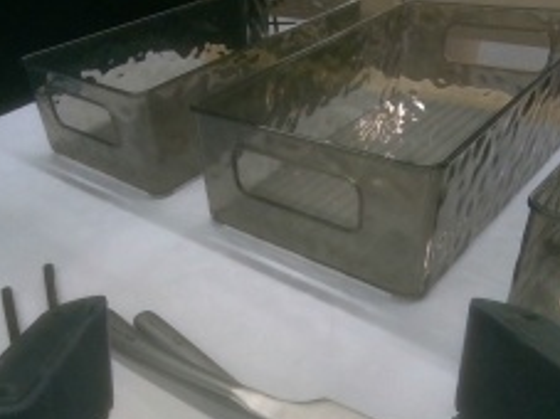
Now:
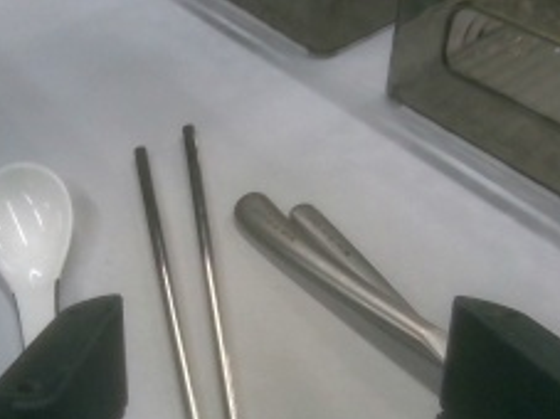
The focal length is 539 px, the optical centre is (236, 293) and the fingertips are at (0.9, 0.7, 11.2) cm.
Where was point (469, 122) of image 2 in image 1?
[272, 229]
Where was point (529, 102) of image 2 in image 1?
[302, 208]
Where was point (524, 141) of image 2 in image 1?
[311, 237]
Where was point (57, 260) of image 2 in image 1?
out of view
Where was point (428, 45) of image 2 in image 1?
[227, 178]
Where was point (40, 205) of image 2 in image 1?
out of view
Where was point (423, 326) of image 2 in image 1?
[243, 390]
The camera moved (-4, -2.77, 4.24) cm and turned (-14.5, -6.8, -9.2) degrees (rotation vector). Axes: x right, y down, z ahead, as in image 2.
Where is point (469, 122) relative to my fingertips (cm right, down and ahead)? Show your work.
Same point in image 1: (272, 229)
Lens distortion: small
Without the rotation = (272, 229) rotated by (14.5, 6.8, 9.2) degrees = (364, 94)
Parallax in x = 364 − 469 = -105 px
Pixels from centre = 364 − 236 = 128 px
Depth = (focal length × move right − pixels from centre × move ahead) / parallax = (539 × (-4) − 128 × 4.24) / (-105) = (-2156 − 542.72) / (-105) = -2698.72 / (-105) = 25.7 cm
Right of the camera ≈ 11.2 cm
Down from the camera ≈ -8.3 cm
From the fingertips = (right, down, depth) − fingertips = (11.2, -8.3, 25.7) − (0.9, 0.7, 11.2) = (10.3, -9.0, 14.5) cm
Between the fingers? no
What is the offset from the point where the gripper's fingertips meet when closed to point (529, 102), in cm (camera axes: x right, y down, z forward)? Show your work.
Same point in image 1: (302, 208)
Lens distortion: small
Without the rotation = (302, 208) rotated by (14.5, 6.8, 9.2) degrees = (402, 74)
Parallax in x = 402 − 529 = -127 px
Pixels from centre = 402 − 236 = 166 px
Depth = (focal length × move right − pixels from centre × move ahead) / parallax = (539 × (-4) − 166 × 4.24) / (-127) = (-2156 − 703.84) / (-127) = -2859.84 / (-127) = 22.5 cm
Right of the camera ≈ 12.4 cm
Down from the camera ≈ -8.1 cm
From the fingertips = (right, down, depth) − fingertips = (12.4, -8.1, 22.5) − (0.9, 0.7, 11.2) = (11.5, -8.8, 11.3) cm
Between the fingers? no
